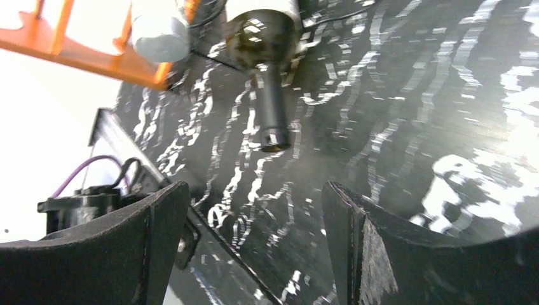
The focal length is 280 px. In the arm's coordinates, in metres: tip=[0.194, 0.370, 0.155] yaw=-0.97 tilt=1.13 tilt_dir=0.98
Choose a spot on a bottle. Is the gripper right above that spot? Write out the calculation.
Bottle: pixel (161, 17)
Going straight down, the gripper lands at: (349, 187)
Gap right in the image ≈ -0.045 m
Gap up in the image ≈ 0.101 m
Image right, in the arm's axes = (cos(yaw), sin(yaw)) = (cos(-0.97), sin(-0.97)) = (0.565, -0.825)
Image up, in the arm's axes = (-sin(yaw), cos(yaw)) = (0.825, 0.565)
Move = gap right · image right + gap up · image up = -0.045 · (0.565, -0.825) + 0.101 · (0.825, 0.565) = (0.058, 0.094) m
Goal = tip + move = (0.194, 0.370) + (0.058, 0.094) = (0.252, 0.464) m
Distance to move = √(0.058² + 0.094²) = 0.110 m
Lined up (within 0.02 m)? 0.110 ≥ 0.02, so no
